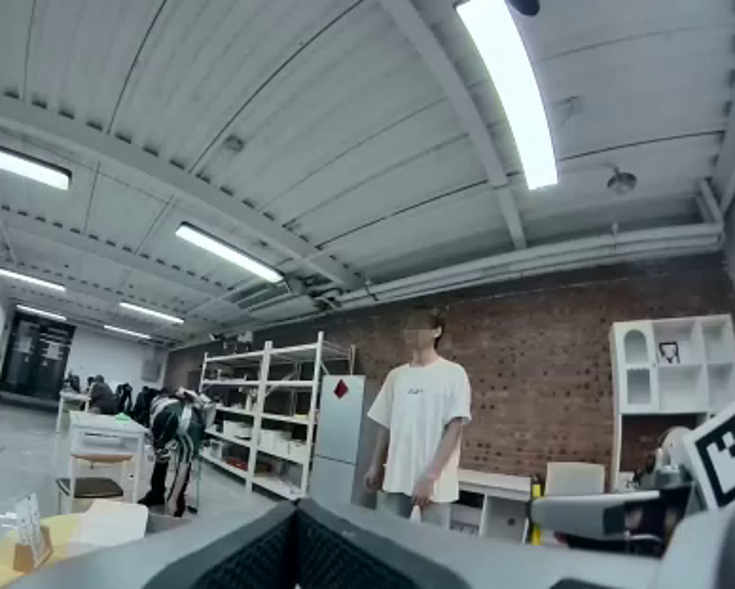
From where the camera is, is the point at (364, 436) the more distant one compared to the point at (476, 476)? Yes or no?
yes
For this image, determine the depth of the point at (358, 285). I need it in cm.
384 cm
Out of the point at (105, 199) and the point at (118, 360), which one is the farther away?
the point at (118, 360)
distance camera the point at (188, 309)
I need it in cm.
485 cm
